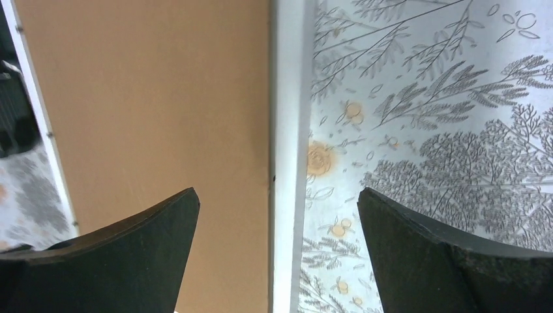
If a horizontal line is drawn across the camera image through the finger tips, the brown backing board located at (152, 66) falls above it.
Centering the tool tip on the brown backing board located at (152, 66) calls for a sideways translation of 106 mm to the left.
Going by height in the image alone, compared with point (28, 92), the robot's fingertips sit lower.
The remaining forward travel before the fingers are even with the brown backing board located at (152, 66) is 130 mm.
